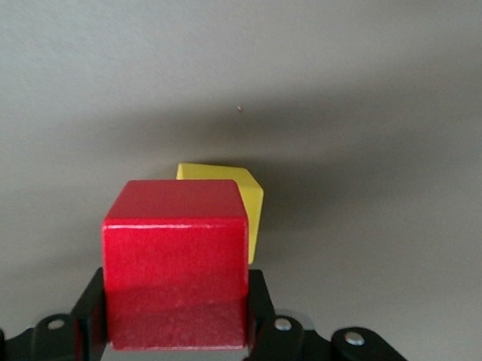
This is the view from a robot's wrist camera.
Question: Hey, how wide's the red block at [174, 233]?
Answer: approximately 50 mm

